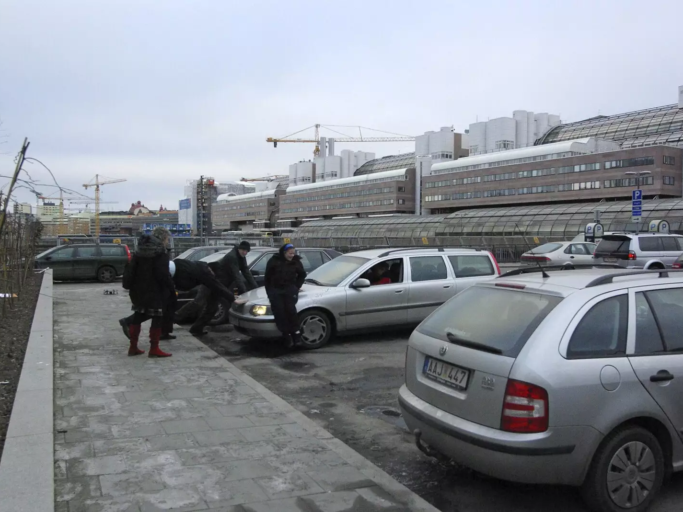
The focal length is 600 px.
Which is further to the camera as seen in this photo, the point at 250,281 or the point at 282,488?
the point at 250,281

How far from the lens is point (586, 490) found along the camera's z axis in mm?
3654

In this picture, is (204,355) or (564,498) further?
(204,355)

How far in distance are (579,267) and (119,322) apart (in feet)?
24.2

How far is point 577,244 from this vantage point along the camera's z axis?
24035 mm

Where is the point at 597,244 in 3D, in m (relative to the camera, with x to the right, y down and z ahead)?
(9.07, -0.41, 20.97)

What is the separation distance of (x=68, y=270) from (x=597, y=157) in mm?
66954

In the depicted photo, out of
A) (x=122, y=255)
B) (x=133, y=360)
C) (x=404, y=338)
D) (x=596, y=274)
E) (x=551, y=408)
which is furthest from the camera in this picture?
(x=122, y=255)

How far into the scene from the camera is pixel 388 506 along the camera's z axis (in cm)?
375

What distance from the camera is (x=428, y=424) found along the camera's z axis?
4.19m

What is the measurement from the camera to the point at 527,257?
2355 cm

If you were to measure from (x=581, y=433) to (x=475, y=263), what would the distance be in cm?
726

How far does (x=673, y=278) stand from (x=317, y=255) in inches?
382

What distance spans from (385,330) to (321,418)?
4102mm

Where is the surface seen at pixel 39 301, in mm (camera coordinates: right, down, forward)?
(-6245, 941, 12496)

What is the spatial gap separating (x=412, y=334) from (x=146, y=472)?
7.34 feet

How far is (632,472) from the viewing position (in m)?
3.72

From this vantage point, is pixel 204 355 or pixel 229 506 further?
pixel 204 355

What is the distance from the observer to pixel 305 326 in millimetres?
9373

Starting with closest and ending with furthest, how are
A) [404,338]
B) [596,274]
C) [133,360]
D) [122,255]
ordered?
[596,274]
[133,360]
[404,338]
[122,255]

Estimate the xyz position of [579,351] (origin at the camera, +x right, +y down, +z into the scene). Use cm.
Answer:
(150, 60, 374)

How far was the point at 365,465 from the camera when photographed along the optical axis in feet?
14.3

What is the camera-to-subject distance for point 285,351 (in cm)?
942
